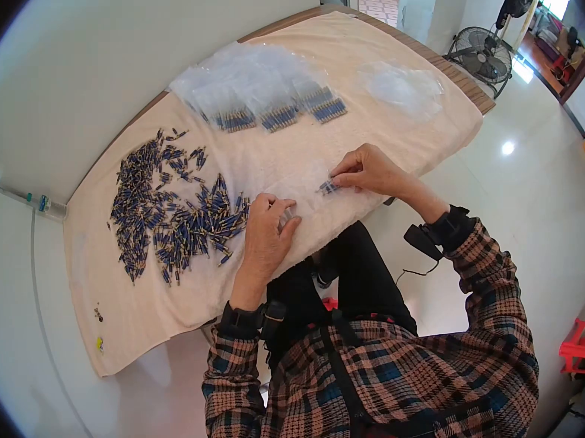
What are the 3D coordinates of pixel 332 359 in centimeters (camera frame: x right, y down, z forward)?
(5.1, 18.7, 26.1)

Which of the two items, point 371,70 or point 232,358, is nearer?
point 232,358

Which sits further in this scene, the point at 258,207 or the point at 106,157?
the point at 106,157

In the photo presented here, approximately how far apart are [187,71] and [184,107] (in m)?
0.107

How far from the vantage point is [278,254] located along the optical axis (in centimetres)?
33.7

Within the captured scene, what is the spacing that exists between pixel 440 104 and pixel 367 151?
0.265 m

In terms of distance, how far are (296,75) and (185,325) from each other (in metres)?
0.552

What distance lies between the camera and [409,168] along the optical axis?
366mm

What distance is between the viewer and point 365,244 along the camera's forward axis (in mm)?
639

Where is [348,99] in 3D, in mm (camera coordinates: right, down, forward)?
(115, -251, 421)

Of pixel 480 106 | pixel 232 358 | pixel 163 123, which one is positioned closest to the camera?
pixel 232 358

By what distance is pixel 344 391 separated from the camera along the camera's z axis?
0.194 meters

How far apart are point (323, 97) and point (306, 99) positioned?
0.036 metres

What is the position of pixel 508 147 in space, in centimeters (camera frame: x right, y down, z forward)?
(186.4, -63.5, 123.7)

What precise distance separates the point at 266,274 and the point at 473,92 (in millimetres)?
638

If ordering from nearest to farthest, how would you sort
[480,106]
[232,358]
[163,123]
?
1. [232,358]
2. [480,106]
3. [163,123]

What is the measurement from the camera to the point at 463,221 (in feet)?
0.862

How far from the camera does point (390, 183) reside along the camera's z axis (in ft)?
0.961

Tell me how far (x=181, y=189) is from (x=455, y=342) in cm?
56.4

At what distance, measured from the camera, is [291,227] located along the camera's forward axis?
361mm

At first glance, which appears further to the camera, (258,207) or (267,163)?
(267,163)

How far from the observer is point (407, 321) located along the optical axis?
50.1cm

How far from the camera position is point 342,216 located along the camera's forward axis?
14.53 inches
